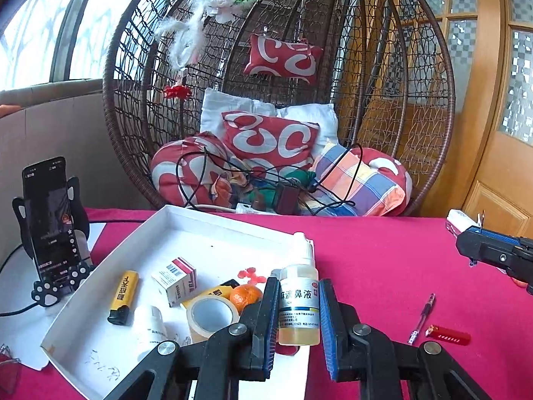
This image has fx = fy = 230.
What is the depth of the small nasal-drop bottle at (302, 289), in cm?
11.2
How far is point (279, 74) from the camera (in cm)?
80.6
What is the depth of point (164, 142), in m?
0.59
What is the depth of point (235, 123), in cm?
74.0
